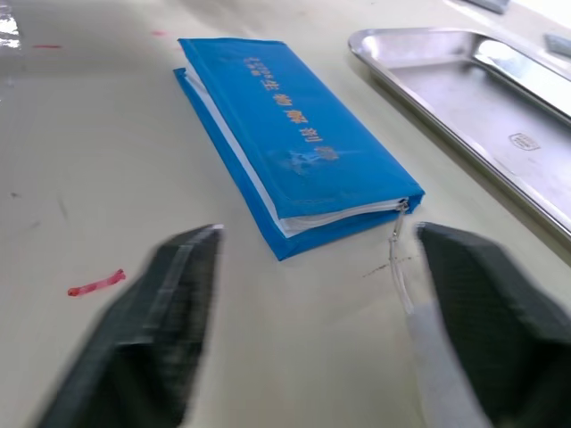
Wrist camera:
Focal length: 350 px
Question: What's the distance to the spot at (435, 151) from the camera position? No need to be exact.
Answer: The spot at (435, 151) sits about 25 centimetres away.

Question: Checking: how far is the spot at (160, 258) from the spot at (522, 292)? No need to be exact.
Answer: I get 7 centimetres.

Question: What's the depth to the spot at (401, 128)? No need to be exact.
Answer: 26 centimetres from the camera.

